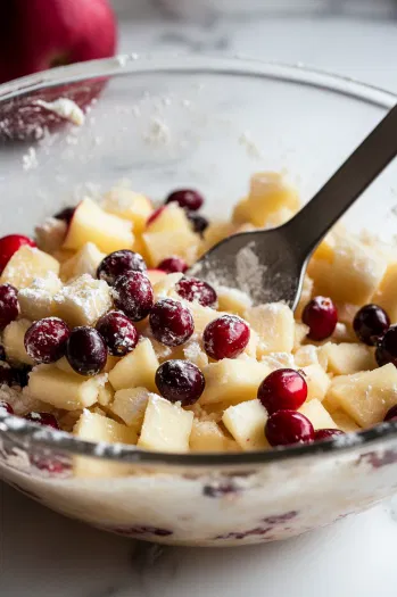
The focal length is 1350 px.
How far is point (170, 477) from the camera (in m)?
0.356
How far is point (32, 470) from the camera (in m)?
0.377
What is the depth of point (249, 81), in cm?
53.9
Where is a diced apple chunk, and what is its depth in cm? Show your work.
Pixel: (64, 388)
Edges: (29, 381), (97, 394)
Span in the image = √((97 - 29)² + (394 - 381)²) = 69 px
Physical span ≈ 2.1 cm
Distance = focal length × physical span / span in the image = 1350 × 2.1 / 69 = 41.1 cm
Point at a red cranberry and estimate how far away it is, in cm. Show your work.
Pixel: (85, 351)
Edges: (81, 326), (92, 374)
Span in the image = √((92 - 81)² + (374 - 326)²) = 49 px
Physical span ≈ 1.5 cm
Distance = focal length × physical span / span in the image = 1350 × 1.5 / 49 = 41.3 cm
